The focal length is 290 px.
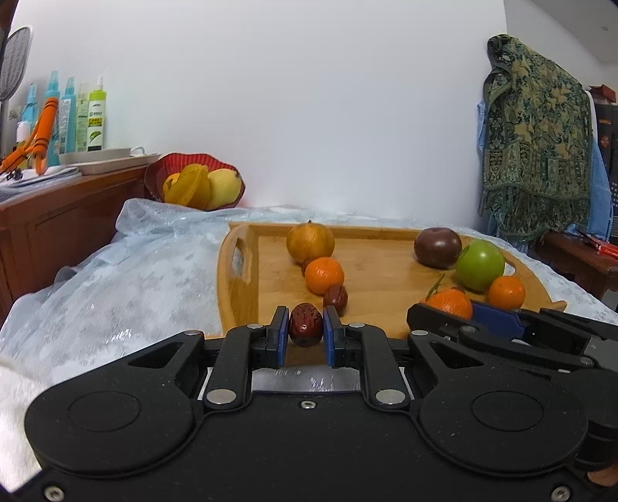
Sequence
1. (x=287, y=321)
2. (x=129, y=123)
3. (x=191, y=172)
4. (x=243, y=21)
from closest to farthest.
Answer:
(x=287, y=321) → (x=191, y=172) → (x=243, y=21) → (x=129, y=123)

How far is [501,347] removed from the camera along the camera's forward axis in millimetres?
96

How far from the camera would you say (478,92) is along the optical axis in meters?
0.686

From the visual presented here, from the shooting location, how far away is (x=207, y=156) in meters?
0.652

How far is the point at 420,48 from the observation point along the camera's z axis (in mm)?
635

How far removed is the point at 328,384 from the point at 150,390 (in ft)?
0.454

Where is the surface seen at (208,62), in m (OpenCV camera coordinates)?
(-0.255, -0.467, 0.606)

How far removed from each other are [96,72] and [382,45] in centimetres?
82.1

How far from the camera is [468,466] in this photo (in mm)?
34

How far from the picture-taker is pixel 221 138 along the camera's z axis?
2.225 feet

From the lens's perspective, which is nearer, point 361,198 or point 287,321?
point 287,321

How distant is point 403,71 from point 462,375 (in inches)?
32.08

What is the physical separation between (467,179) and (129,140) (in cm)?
99.3

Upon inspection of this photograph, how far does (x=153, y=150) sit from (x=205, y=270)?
0.547 meters

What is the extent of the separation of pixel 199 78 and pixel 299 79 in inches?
10.32

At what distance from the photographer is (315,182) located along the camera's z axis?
0.741 m

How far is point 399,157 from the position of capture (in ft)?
2.422

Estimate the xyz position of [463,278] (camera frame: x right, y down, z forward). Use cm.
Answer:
(17.5, 4.0, 28.8)

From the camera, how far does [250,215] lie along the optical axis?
1.671ft

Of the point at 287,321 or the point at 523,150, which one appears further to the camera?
the point at 523,150

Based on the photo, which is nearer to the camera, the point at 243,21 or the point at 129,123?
the point at 243,21

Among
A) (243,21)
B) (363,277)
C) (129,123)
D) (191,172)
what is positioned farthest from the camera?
(129,123)

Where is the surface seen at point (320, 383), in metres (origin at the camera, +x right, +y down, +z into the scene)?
(0.008, 0.091, 0.172)
